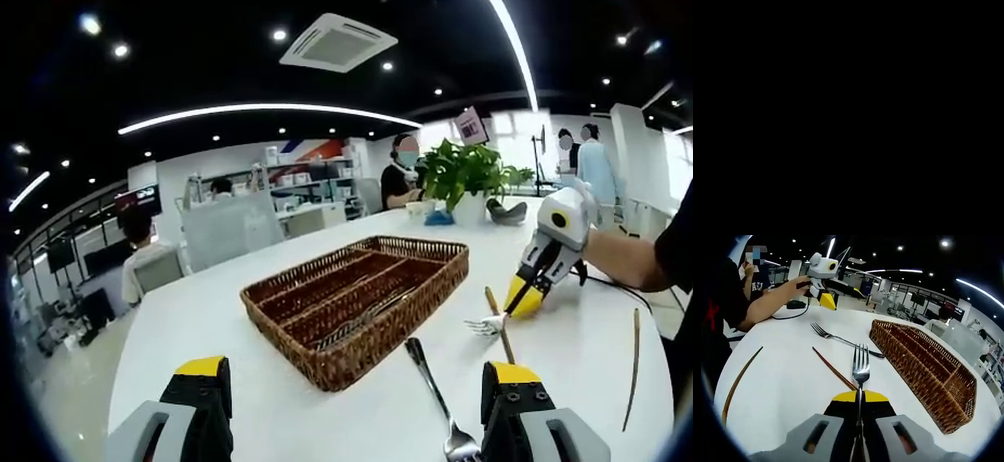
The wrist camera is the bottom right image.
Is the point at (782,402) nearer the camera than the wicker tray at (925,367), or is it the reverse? the point at (782,402)
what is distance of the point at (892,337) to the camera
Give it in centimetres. ~20.9 centimetres
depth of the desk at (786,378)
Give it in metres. ~0.127 metres
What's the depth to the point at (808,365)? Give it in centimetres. ~16.3 centimetres
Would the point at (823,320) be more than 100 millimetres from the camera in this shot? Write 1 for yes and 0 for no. 1
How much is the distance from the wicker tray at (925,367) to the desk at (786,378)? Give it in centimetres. ~22.0 centimetres
